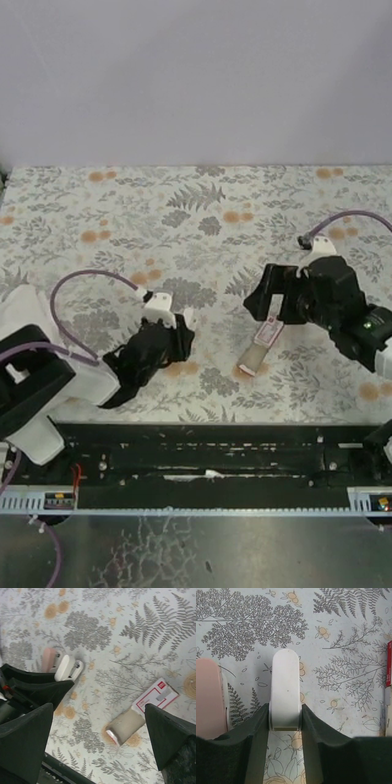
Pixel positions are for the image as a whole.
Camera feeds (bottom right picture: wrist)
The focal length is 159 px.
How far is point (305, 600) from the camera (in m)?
0.206
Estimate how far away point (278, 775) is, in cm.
14.8
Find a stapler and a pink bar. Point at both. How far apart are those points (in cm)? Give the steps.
Stapler: at (285, 677), depth ~ 12.5 cm
Pink bar: at (206, 694), depth ~ 11.3 cm
Offset across the image ~ 5.8 cm
Depth offset = 12.5 - 11.3 = 1.2 cm
Distance = sqrt(offset across the image**2 + depth offset**2) = sqrt(5.8**2 + 1.2**2) = 5.9 cm
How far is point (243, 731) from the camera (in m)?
0.084
